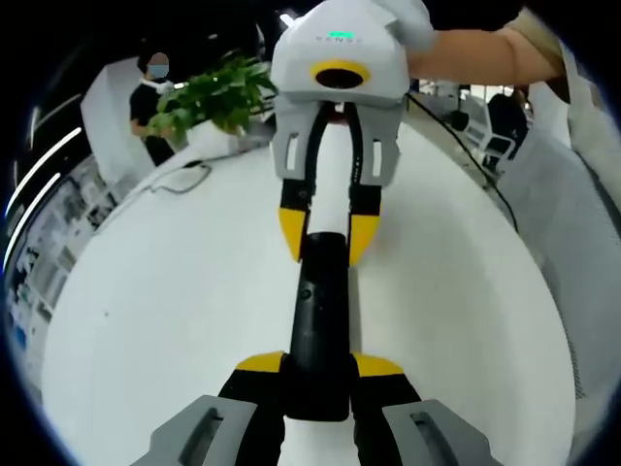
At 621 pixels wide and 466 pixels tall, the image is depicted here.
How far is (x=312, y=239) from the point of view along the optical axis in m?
0.16

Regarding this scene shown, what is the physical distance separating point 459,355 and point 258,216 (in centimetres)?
27.5

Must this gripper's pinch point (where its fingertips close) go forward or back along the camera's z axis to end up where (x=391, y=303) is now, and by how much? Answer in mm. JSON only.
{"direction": "forward", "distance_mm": 34}

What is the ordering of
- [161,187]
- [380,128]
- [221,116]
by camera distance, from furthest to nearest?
[161,187]
[221,116]
[380,128]

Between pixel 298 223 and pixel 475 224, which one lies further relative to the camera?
pixel 475 224

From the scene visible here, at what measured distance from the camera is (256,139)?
1.596ft

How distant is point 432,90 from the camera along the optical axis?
320.3 cm

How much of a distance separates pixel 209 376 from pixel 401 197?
0.971ft

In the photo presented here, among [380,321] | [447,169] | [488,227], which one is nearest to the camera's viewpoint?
[380,321]

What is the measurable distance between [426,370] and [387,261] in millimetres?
106

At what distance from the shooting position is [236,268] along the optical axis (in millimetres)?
206

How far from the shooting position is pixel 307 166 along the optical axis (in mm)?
135

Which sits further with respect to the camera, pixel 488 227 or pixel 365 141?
pixel 488 227

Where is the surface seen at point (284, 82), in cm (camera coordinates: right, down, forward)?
(-2.1, -9.7, 8.8)

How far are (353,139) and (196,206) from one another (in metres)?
0.32

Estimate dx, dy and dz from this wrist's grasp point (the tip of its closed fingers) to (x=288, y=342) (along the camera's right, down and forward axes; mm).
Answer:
(-22, 20, 22)

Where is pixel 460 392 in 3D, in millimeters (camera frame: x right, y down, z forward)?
(102, 103, 95)

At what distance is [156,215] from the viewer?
342 mm

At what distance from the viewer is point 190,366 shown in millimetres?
132

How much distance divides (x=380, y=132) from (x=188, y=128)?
1.734 feet

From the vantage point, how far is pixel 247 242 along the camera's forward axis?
23.2cm

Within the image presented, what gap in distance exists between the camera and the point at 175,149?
35.97 inches

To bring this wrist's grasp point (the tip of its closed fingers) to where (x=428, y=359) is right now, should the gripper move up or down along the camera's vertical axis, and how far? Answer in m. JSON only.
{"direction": "down", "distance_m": 0.030}

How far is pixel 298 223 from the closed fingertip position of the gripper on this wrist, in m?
0.08

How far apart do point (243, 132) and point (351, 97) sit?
0.48 meters

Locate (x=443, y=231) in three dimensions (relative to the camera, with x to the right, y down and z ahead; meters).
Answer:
(0.141, -0.022, 0.204)

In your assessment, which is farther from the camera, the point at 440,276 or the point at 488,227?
the point at 488,227
